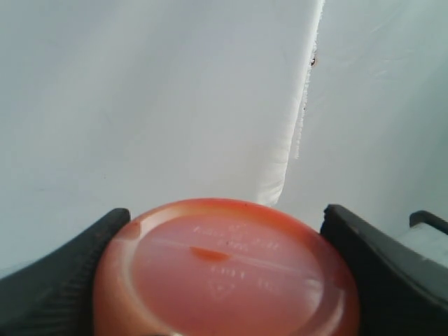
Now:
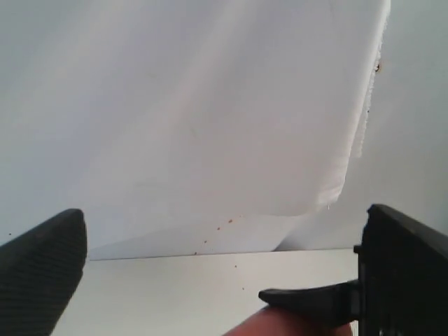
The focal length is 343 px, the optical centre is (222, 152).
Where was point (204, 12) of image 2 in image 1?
out of view
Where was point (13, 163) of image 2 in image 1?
out of view
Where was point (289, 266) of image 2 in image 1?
hidden
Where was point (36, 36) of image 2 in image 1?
out of view
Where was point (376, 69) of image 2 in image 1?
[312, 62]
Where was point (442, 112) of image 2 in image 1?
[373, 114]
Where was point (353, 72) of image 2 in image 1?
[294, 53]
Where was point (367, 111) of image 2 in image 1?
[304, 108]
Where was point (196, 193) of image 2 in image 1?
[113, 199]
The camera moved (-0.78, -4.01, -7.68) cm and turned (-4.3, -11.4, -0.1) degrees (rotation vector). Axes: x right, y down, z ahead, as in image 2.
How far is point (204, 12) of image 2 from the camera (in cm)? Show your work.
In image 1: out of view, so can't triangulate
Depth by eye: about 41.1 cm
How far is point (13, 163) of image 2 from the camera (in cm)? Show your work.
In image 1: out of view, so can't triangulate
Depth by eye: about 44.3 cm
